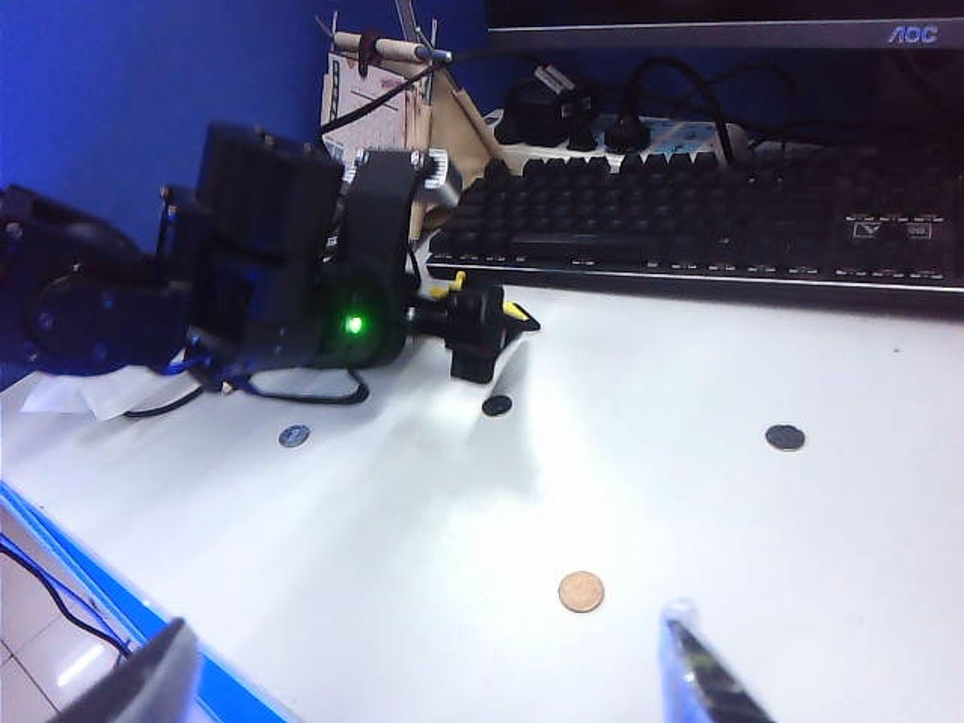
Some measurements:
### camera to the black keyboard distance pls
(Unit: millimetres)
That's 424 millimeters.

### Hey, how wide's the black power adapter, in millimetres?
roughly 85 millimeters

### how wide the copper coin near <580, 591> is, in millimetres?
Somewhere near 19 millimeters.

